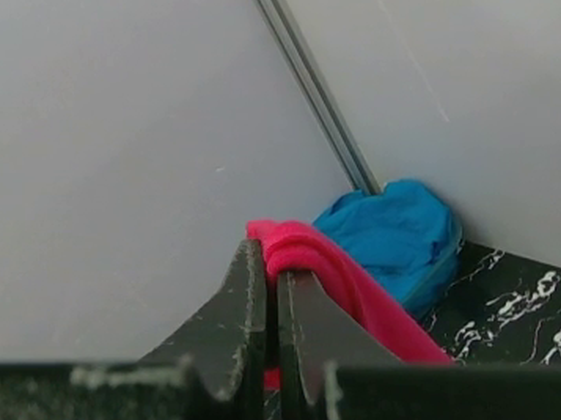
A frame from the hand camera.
Give the depth of the point at column 43, row 180 relative to the camera.
(1) 76.4cm
(2) 152.7cm
(1)
Give the depth of the point at column 384, row 109 relative to the camera.
(1) 85.7cm
(2) 132.4cm
(1)
Give the depth of the point at column 256, row 351 relative to the camera.
(1) 8.7cm
(2) 2.4cm
(3) 16.6cm
(4) 4.6cm
(1)
Give the depth of the point at column 535, row 312 relative to the camera.
(1) 77.7cm
(2) 113.3cm
(3) 53.3cm
(4) 36.6cm
(1)
